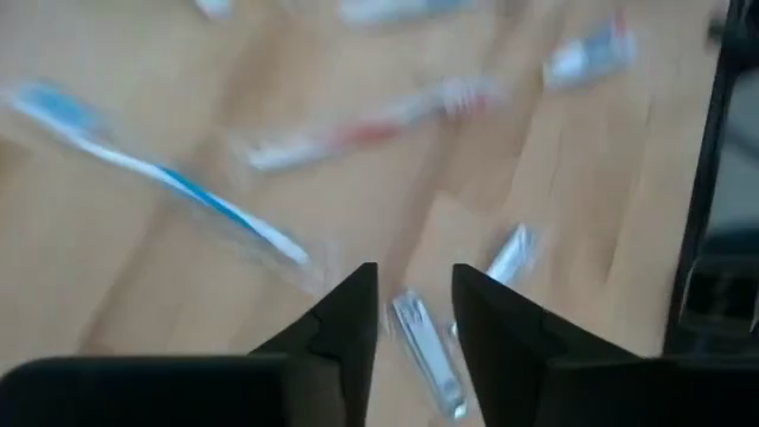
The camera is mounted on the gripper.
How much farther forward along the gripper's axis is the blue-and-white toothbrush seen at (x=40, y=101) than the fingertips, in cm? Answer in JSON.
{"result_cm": 10.2}
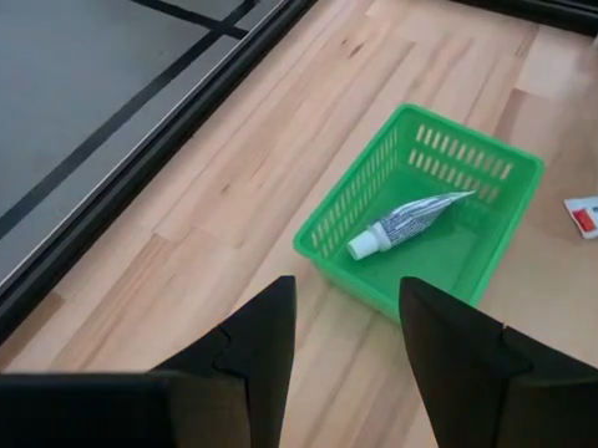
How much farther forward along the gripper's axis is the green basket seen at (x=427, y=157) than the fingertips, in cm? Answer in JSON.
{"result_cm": 22.7}
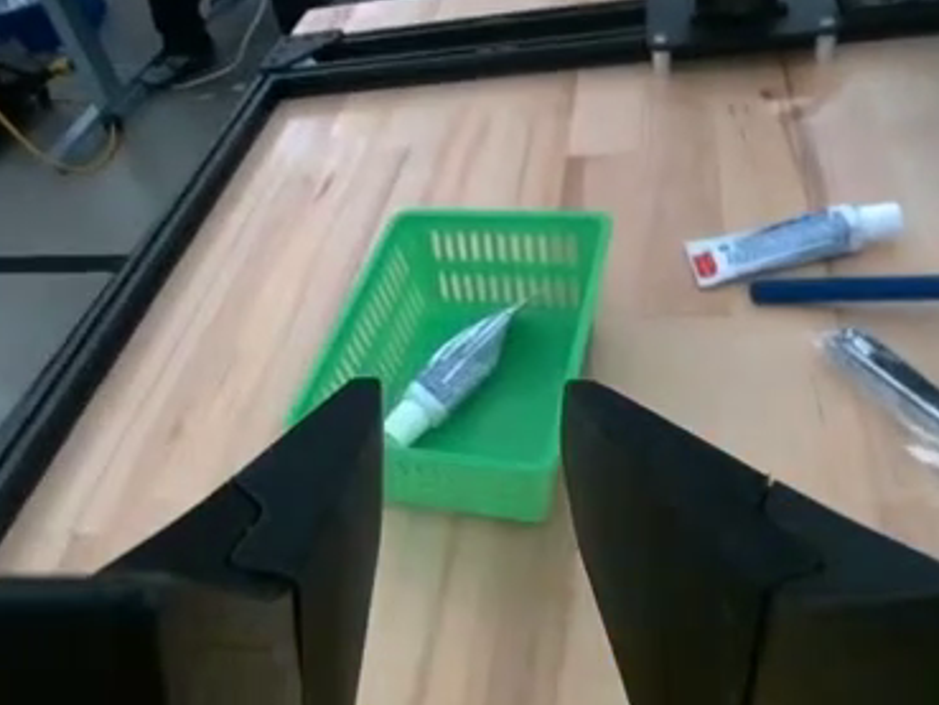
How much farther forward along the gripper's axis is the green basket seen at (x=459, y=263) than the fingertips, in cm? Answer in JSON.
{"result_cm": 31.1}
